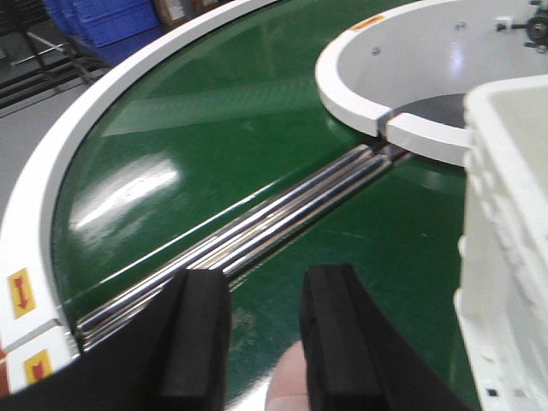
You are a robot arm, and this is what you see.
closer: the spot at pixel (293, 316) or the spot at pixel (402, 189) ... The spot at pixel (293, 316)
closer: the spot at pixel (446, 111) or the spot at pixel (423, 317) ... The spot at pixel (423, 317)
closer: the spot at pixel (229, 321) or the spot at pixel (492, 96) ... The spot at pixel (229, 321)
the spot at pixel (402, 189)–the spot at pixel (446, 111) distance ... 18.5 inches
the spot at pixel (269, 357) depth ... 16.3 inches
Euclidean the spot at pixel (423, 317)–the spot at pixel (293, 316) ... 5.1 inches
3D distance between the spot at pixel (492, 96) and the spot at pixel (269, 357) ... 11.8 inches
